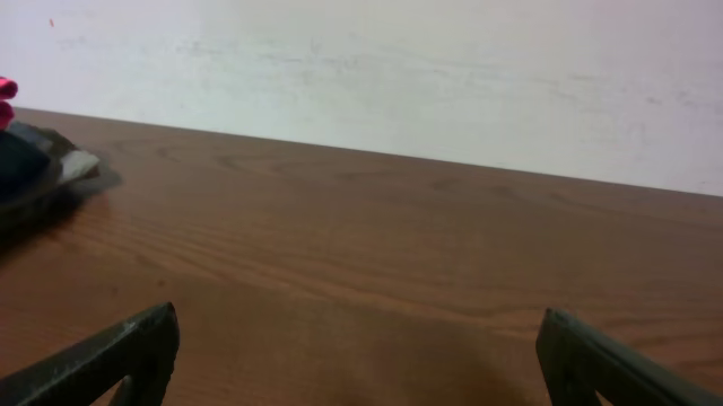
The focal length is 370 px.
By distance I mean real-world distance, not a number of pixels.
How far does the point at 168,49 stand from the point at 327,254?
483mm

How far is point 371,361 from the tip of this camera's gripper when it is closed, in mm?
204

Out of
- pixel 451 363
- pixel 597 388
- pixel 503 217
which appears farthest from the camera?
pixel 503 217

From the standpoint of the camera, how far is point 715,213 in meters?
0.51

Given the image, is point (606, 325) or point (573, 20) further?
point (573, 20)

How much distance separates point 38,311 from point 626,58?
2.327ft

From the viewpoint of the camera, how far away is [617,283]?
1.217 ft

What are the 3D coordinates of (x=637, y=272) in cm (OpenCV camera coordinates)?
(29.9, 7.6, 38.9)

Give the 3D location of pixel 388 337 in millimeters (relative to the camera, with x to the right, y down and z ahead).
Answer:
(24, 111, 299)

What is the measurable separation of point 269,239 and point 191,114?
15.34 inches

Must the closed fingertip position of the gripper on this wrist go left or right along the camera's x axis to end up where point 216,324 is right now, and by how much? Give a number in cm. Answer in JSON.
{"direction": "left", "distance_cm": 11.7}

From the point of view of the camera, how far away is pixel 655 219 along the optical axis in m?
0.49

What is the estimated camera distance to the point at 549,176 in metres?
0.58

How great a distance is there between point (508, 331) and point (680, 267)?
0.24m

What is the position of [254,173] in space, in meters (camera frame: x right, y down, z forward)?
(-0.152, -0.042, 0.538)

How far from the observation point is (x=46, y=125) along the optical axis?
660 millimetres

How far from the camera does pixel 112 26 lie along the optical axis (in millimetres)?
619

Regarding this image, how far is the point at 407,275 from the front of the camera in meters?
0.36

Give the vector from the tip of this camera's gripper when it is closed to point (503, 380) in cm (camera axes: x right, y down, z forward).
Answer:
(10.8, 9.9, 17.6)

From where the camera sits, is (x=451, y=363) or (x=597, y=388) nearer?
(x=597, y=388)

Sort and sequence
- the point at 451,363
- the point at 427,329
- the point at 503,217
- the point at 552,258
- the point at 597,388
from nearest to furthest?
the point at 597,388 < the point at 451,363 < the point at 427,329 < the point at 552,258 < the point at 503,217

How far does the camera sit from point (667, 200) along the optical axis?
21.00 inches

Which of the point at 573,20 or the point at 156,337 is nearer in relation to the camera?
the point at 156,337

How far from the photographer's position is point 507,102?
541 mm

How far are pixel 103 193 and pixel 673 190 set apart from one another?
812 millimetres

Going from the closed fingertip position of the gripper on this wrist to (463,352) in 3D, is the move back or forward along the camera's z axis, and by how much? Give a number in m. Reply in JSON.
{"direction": "forward", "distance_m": 0.196}

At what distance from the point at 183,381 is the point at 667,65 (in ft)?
2.14
